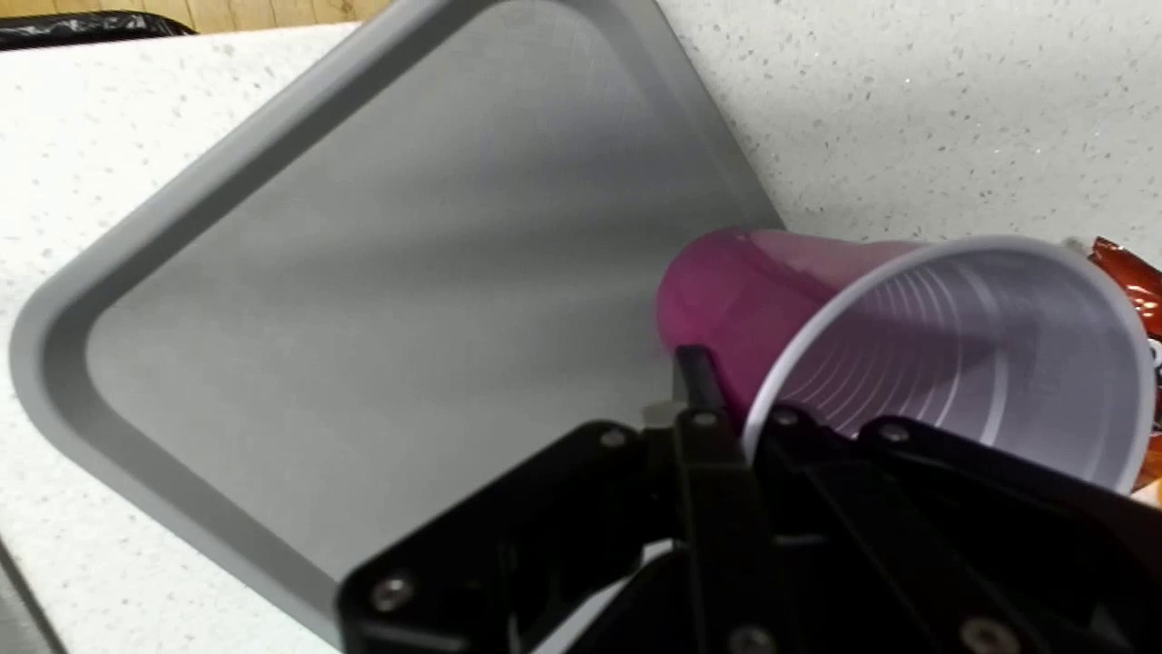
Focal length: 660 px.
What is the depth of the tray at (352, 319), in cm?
28.3
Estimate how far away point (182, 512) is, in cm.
30.1
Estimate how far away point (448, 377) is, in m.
0.31
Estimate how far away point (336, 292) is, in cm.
28.4
